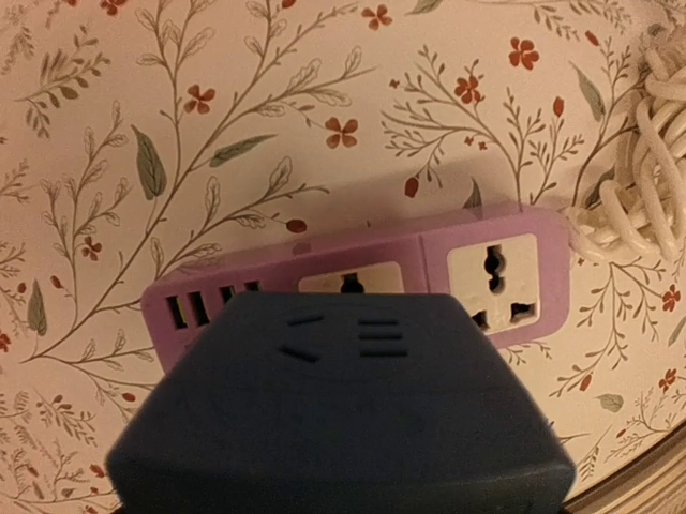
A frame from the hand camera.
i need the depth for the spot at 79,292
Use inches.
The depth is 6.0 inches.
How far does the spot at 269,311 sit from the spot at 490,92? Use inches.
I get 5.1 inches.
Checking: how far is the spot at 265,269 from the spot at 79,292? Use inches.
Estimated: 4.5 inches.
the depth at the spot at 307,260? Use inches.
Its depth is about 4.6 inches.
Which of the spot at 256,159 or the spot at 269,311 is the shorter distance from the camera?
The spot at 269,311 is closest.
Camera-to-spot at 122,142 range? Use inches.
It's about 5.5 inches away.
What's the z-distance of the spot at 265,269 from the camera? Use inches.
About 4.6 inches from the camera.
